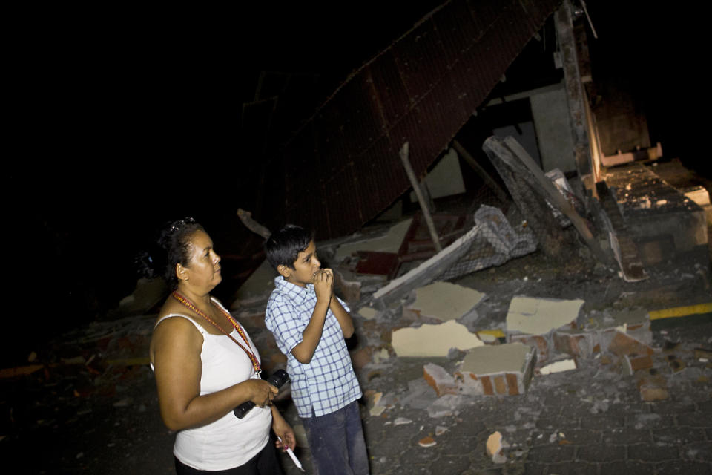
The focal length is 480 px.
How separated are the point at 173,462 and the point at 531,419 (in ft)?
9.72

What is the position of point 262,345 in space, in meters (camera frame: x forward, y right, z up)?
(5.80, -1.12, -1.30)

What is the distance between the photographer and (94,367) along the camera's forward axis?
675cm

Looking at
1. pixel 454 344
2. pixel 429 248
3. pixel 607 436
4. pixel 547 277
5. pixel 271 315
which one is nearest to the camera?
pixel 271 315

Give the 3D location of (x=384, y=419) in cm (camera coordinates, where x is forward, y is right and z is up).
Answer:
(400, 24, -151)

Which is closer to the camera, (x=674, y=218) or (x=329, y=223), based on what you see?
(x=674, y=218)

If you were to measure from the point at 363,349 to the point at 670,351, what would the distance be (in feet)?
8.99

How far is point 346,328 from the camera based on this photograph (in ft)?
8.36

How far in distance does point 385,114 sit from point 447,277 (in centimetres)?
223

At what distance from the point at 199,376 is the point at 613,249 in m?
4.99

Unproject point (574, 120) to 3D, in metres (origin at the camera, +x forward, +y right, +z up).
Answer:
(6.51, 2.95, 1.58)

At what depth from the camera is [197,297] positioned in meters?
1.98

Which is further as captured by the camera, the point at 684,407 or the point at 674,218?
the point at 674,218

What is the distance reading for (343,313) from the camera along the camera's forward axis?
2.50m

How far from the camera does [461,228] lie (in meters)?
7.12

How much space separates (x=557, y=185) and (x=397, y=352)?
3241 millimetres

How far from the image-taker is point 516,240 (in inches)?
239

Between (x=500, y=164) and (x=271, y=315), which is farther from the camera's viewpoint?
(x=500, y=164)

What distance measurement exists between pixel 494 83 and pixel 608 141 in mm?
10328

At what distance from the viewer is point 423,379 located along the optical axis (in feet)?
14.7

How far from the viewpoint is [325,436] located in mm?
2412

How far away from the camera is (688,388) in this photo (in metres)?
3.36

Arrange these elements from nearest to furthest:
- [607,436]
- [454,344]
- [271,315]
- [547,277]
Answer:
[271,315]
[607,436]
[454,344]
[547,277]
